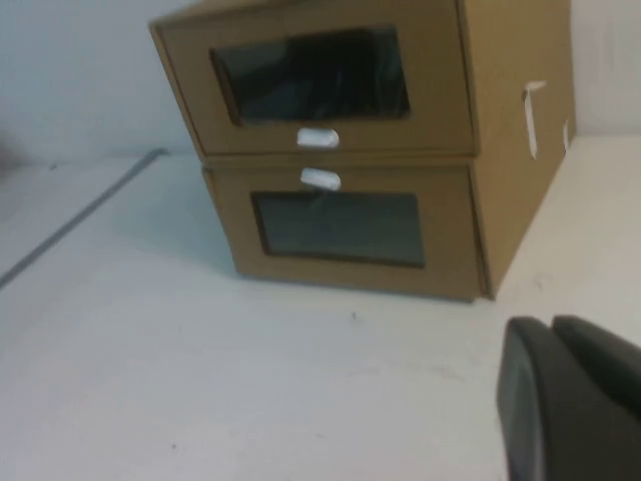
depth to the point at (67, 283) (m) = 0.79
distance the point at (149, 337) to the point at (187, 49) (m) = 0.29
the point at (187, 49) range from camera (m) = 0.53
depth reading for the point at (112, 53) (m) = 1.04
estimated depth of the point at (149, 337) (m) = 0.63
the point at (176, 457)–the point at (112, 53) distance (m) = 0.79
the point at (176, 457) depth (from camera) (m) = 0.47
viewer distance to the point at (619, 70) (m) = 0.70
